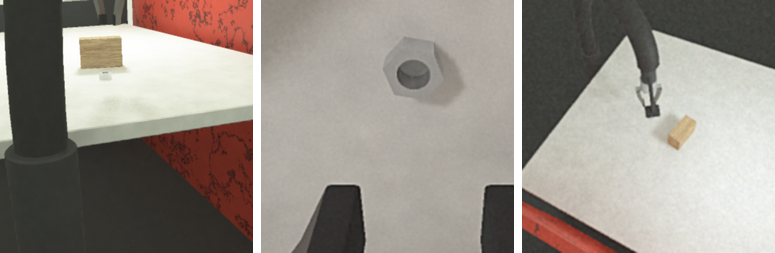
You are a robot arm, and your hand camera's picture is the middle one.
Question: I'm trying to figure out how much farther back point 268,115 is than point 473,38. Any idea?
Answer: 3.7cm

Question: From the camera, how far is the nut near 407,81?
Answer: 22.9cm

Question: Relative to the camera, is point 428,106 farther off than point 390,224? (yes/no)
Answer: No

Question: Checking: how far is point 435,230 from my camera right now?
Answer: 29.8cm

